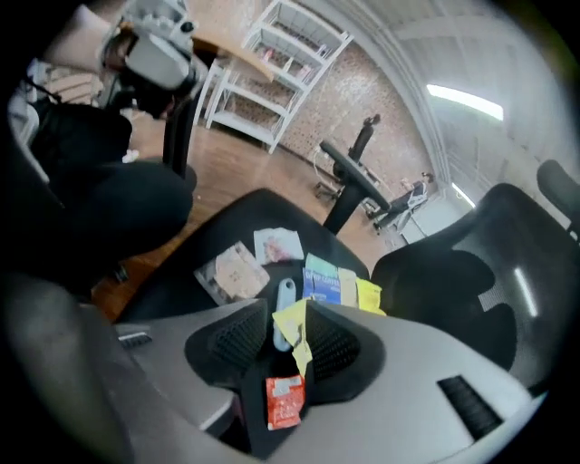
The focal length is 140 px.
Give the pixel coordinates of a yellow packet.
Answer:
[292, 327]

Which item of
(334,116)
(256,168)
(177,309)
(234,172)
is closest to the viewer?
(177,309)

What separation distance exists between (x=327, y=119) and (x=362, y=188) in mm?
2480

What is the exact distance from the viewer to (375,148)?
7.624 feet

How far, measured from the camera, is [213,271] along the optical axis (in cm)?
17.6

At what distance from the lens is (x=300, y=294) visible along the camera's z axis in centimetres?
22.4

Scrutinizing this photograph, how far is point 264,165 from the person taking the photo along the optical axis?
1484 mm

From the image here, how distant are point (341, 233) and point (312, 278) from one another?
135.9 cm

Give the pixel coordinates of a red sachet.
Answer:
[284, 399]

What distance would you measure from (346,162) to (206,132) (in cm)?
184.7

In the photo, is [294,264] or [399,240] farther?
[399,240]

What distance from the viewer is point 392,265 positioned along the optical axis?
0.34m

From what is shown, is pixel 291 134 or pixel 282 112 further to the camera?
pixel 291 134

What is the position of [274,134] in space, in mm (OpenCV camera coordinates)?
(-229, -1536, 1916)

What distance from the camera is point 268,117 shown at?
1.82 m

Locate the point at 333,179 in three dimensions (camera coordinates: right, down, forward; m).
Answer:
(0.954, -1.087, 2.751)

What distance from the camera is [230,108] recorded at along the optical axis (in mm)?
1620

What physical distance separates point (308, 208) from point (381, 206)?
1100 mm

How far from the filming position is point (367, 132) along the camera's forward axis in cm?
112.1
